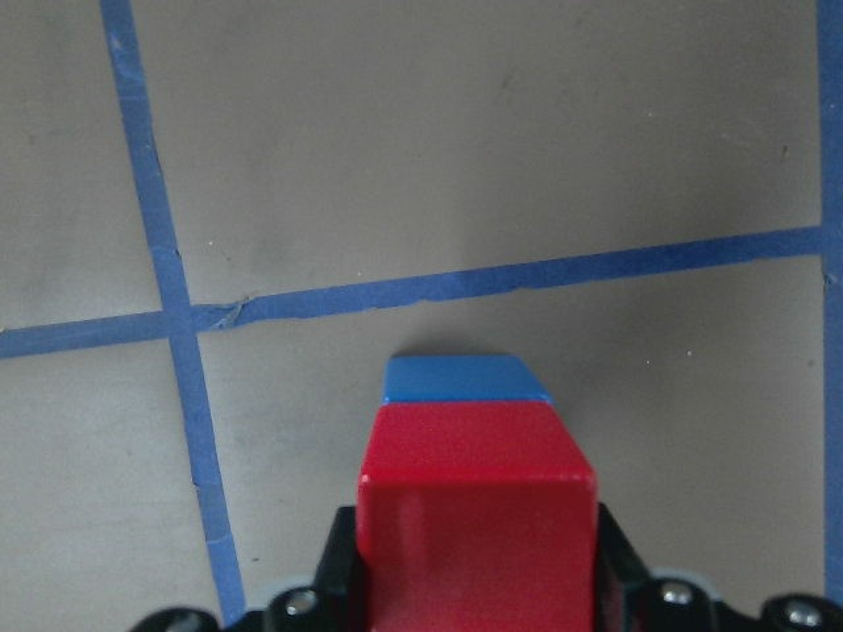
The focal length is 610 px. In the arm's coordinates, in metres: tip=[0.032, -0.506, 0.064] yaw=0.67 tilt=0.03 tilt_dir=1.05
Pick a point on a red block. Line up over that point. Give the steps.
Red block: at (478, 493)
Spot straight below the gripper: (469, 536)
Error right in the picture ≈ 0.000 m
Error up in the picture ≈ 0.022 m
Picture right, in the arm's axes = (cos(yaw), sin(yaw)) = (cos(0.67), sin(0.67)) = (0.784, 0.621)
Picture up, in the arm's axes = (-sin(yaw), cos(yaw)) = (-0.621, 0.784)
Move = error right × picture right + error up × picture up = 0.000 × (0.784, 0.621) + 0.022 × (-0.621, 0.784) = (-0.014, 0.017) m
Goal = tip + move = (0.032, -0.506) + (-0.014, 0.017) = (0.018, -0.489) m
Length of the move = √((-0.014)² + 0.017²) = 0.022 m
Lined up before moving (within 0.02 m)? 0.022 ≥ 0.02, so no
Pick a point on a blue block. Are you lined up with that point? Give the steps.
Blue block: at (416, 378)
Spot straight below the gripper: (469, 536)
Error right in the picture ≈ -0.012 m
Error up in the picture ≈ 0.034 m
Picture right, in the arm's axes = (cos(yaw), sin(yaw)) = (cos(0.67), sin(0.67)) = (0.784, 0.621)
Picture up, in the arm's axes = (-sin(yaw), cos(yaw)) = (-0.621, 0.784)
Move = error right × picture right + error up × picture up = -0.012 × (0.784, 0.621) + 0.034 × (-0.621, 0.784) = (-0.031, 0.019) m
Goal = tip + move = (0.032, -0.506) + (-0.031, 0.019) = (0.001, -0.487) m
Length of the move = √((-0.031)² + 0.019²) = 0.036 m
Lined up (within 0.02 m)? 0.036 ≥ 0.02, so no
